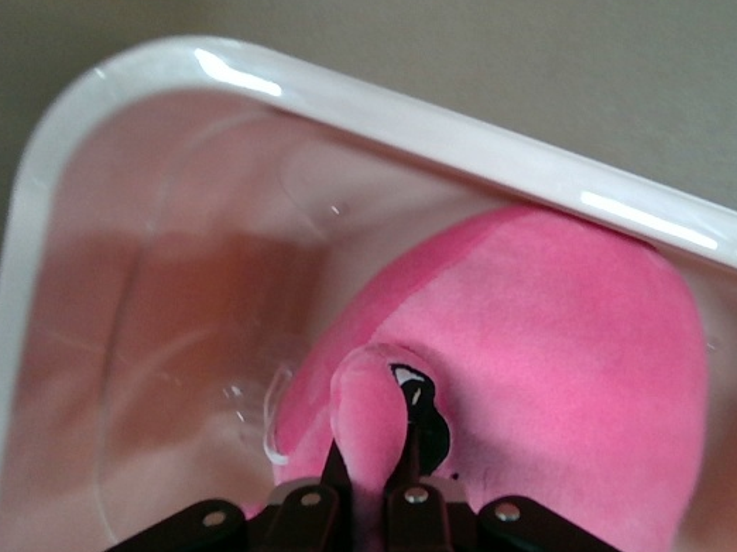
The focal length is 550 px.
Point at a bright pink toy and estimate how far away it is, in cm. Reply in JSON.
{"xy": [552, 331], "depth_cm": 16.8}
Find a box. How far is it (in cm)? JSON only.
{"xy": [216, 188], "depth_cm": 23.4}
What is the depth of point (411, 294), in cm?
16.2
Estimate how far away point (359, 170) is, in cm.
27.4
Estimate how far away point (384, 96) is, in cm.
13.8
